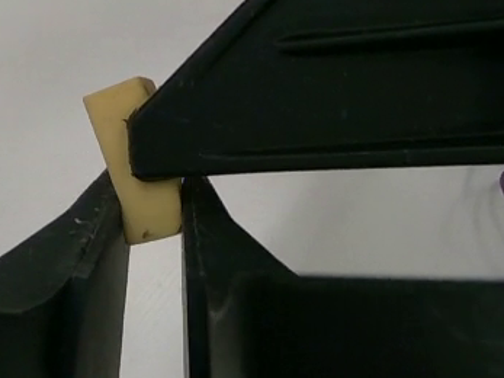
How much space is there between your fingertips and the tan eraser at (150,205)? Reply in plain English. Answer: roughly 1.3 in
